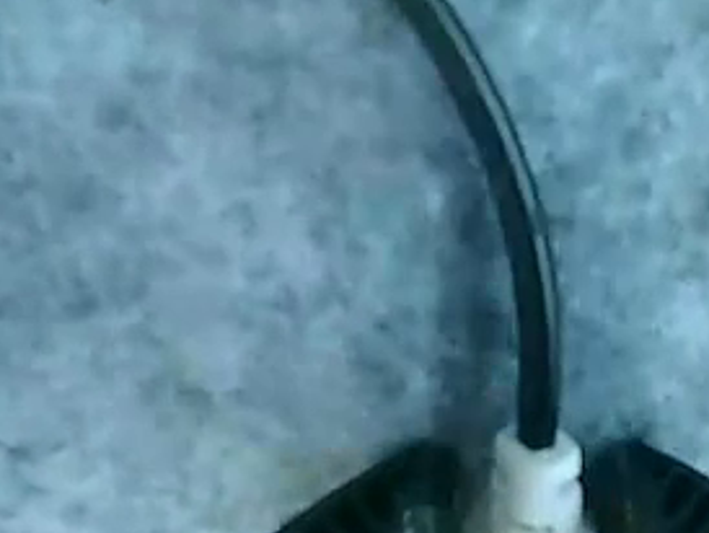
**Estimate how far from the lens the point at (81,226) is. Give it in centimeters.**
12.2 cm

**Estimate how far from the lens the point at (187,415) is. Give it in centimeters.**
13.0 cm

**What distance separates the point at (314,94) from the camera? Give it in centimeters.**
11.2 cm

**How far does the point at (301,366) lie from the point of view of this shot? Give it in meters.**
0.126 m

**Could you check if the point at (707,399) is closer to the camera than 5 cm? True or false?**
false

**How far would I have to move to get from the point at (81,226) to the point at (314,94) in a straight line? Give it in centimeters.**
2.7 cm

